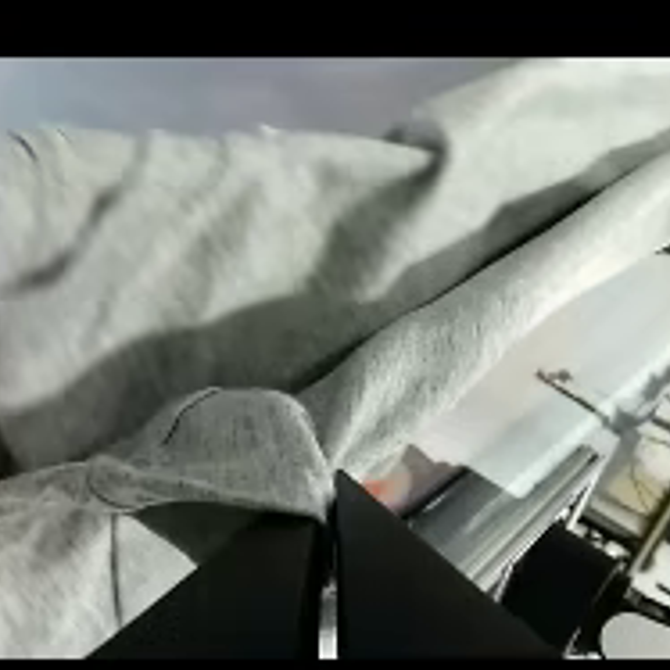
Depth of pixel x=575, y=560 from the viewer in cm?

77

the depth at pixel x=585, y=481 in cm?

89

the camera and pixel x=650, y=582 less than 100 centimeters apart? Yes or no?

No

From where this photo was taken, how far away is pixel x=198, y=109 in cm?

25

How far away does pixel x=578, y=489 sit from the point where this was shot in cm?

87

